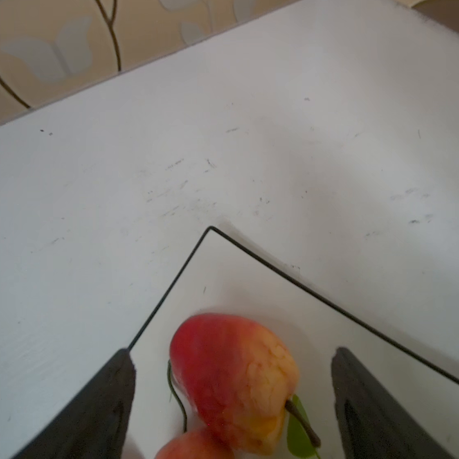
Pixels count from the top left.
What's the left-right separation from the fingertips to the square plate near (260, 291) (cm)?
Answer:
right 2 cm
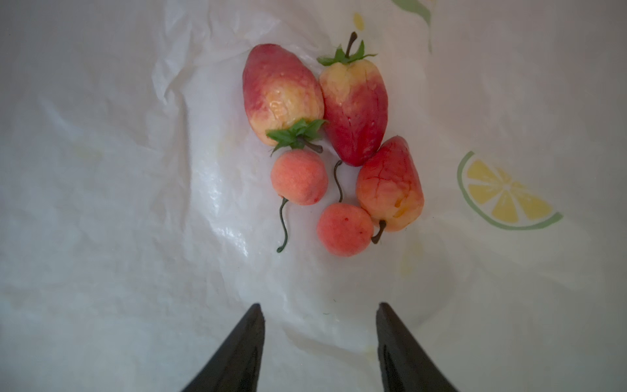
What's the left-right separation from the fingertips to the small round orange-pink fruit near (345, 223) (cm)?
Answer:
right 2 cm
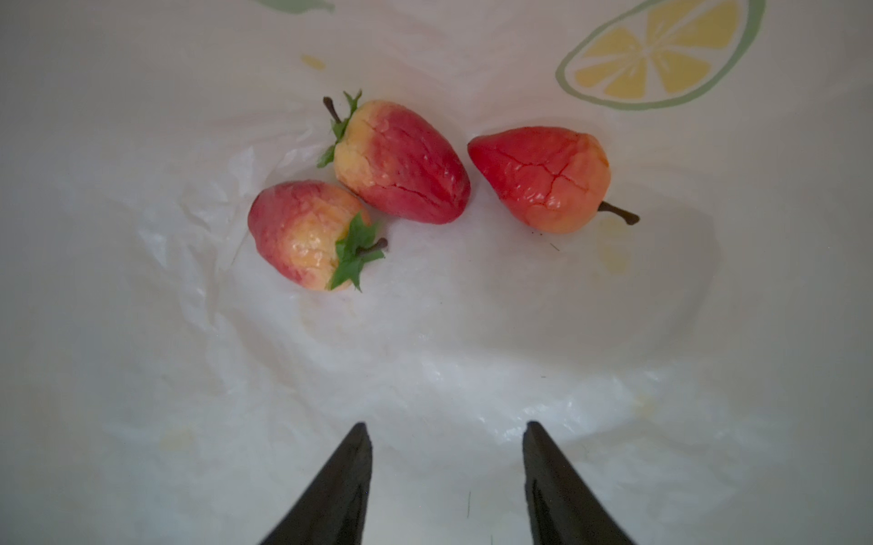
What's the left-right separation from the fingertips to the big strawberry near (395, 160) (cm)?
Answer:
left 2 cm
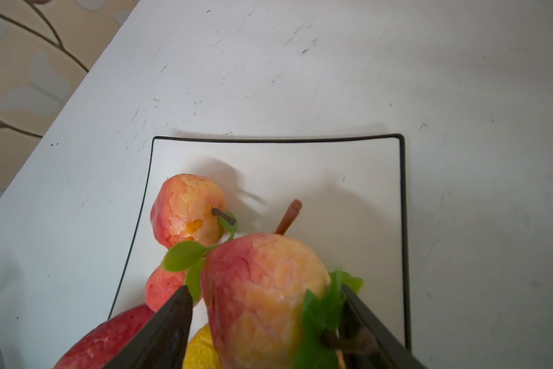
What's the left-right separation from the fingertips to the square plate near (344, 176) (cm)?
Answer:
right 6 cm
